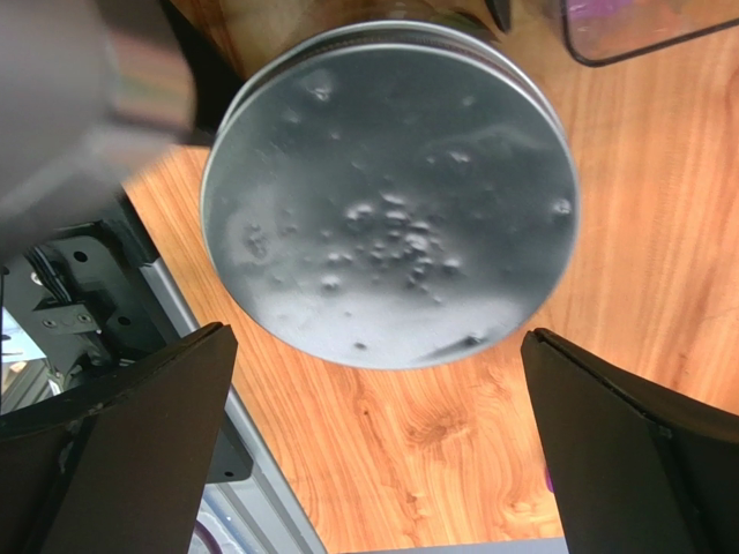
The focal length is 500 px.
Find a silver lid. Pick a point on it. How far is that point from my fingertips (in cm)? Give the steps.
Where the fingertips would meet: at (378, 332), depth: about 14.9 cm
Silver lid: at (392, 184), depth: about 10.4 cm
Forward = object depth - fingertip depth = 10.4 - 14.9 = -4.5 cm
Right of the fingertips: about 0.3 cm
Down from the fingertips: about -3.6 cm
Total distance = sqrt(forward^2 + right^2 + down^2) = sqrt((-4.5)^2 + 0.3^2 + (-3.6)^2) = 5.8 cm
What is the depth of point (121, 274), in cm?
23.4
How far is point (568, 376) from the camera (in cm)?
11.0
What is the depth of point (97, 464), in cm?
7.8
